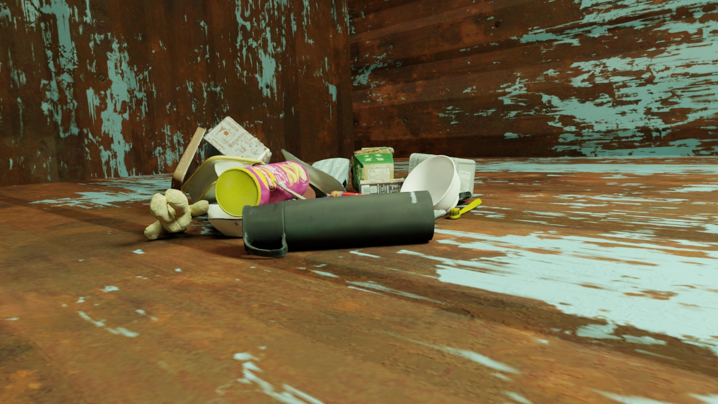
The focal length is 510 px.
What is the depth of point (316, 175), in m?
1.113
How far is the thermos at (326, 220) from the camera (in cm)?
66.6
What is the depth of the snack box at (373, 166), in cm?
132.9
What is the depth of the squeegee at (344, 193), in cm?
84.0
